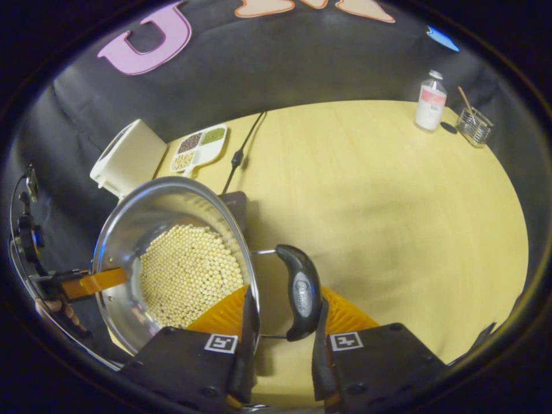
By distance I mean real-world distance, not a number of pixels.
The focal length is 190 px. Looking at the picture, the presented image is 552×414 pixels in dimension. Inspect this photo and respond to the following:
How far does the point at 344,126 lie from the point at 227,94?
30.8 centimetres

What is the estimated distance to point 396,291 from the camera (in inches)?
7.23

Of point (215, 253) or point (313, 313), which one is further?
point (215, 253)

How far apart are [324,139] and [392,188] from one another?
6.99 inches

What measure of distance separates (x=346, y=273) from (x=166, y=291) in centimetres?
23.8

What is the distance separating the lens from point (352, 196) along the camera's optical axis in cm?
27.2

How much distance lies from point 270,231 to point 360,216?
0.455 ft

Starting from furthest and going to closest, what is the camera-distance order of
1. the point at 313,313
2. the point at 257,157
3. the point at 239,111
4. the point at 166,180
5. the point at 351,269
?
the point at 239,111
the point at 257,157
the point at 351,269
the point at 166,180
the point at 313,313

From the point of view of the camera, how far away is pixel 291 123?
40.2cm

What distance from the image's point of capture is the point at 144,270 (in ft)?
0.665

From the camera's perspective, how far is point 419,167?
0.263 metres

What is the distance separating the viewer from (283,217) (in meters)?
0.285

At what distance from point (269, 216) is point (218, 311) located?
8.24 inches

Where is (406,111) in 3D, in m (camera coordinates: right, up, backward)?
(0.355, 0.300, -0.345)

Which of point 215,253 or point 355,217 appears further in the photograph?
point 355,217

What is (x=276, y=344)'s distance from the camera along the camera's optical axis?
0.610ft

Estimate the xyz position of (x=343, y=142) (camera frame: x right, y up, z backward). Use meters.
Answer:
(0.135, 0.147, -0.333)

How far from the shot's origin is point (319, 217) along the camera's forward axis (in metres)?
0.269

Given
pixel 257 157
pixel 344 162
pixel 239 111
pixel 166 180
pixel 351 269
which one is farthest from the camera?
pixel 239 111

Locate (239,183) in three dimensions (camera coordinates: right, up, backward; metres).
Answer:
(-0.070, 0.052, -0.345)

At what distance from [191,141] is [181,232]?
13.38 inches

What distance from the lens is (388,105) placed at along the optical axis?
0.371m

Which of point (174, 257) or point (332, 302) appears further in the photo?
point (174, 257)
